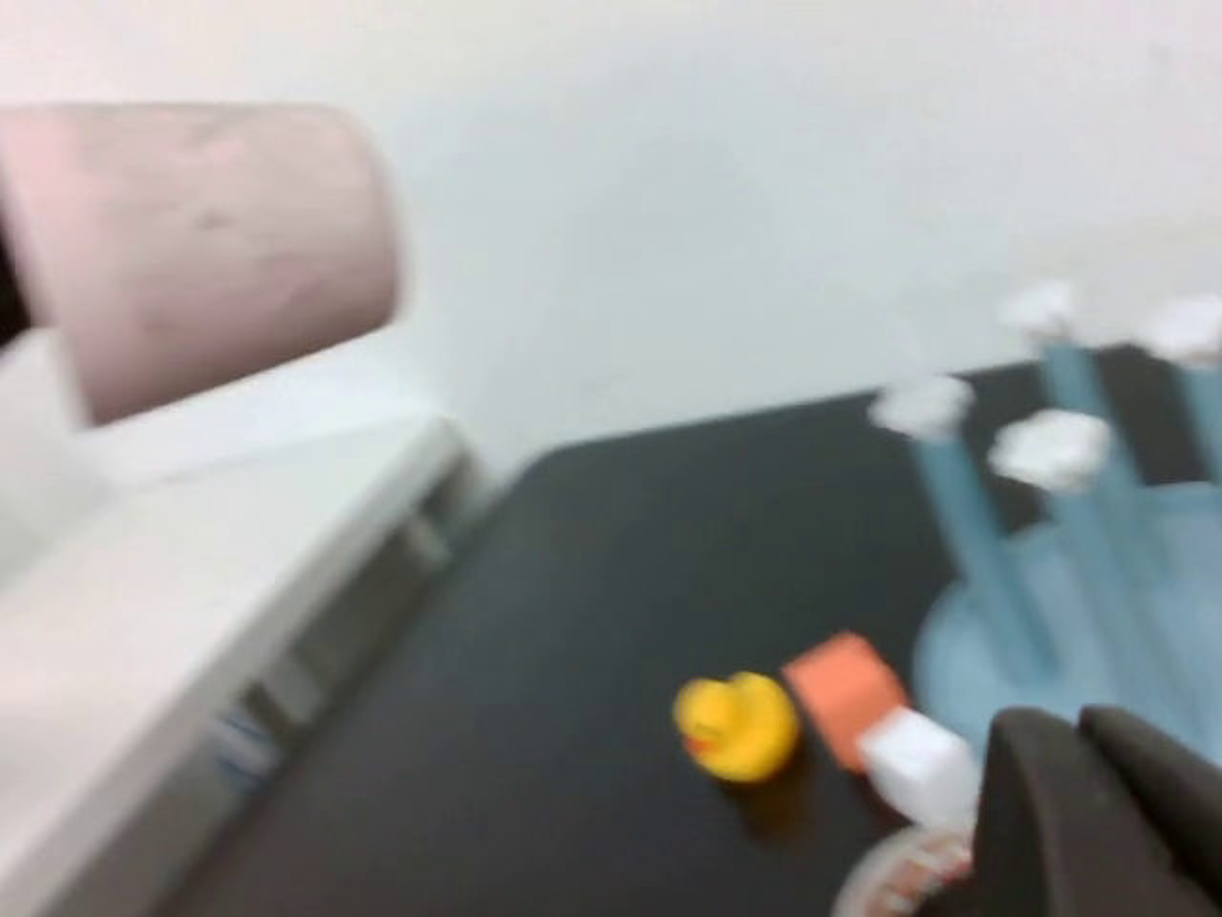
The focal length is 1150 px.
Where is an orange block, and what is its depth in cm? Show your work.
Location: (841, 684)
Edge pixels: (814, 725), (894, 673)
Apparent span = sqrt((894 - 814)**2 + (725 - 673)**2) = 95 px
Real span ~ 3.8 cm
Distance from the camera = focal length * real span / apparent span = 1150 * 3.8 / 95 = 46.0 cm
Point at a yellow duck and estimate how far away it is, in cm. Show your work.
Location: (736, 726)
Edge pixels: (684, 746), (795, 709)
Apparent span = sqrt((795 - 684)**2 + (746 - 709)**2) = 117 px
Real span ~ 5.1 cm
Distance from the camera = focal length * real span / apparent span = 1150 * 5.1 / 117 = 50.1 cm
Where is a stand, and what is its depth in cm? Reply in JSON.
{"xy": [1032, 633], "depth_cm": 45.5}
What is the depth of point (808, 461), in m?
0.716
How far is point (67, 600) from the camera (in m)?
1.133
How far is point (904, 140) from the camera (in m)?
0.668
